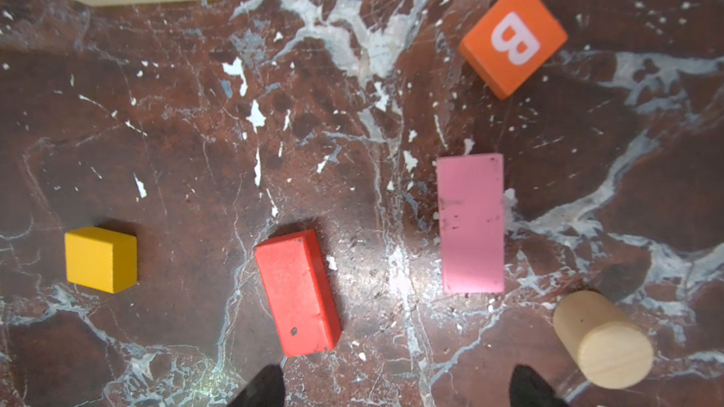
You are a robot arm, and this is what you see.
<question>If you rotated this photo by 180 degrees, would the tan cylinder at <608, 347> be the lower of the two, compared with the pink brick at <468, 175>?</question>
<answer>no</answer>
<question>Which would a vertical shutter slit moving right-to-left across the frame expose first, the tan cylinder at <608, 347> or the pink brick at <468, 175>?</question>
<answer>the tan cylinder</answer>
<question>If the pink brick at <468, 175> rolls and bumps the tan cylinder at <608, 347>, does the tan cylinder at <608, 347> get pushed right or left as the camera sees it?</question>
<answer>right</answer>
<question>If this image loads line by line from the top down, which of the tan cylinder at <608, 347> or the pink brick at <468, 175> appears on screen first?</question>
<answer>the pink brick</answer>
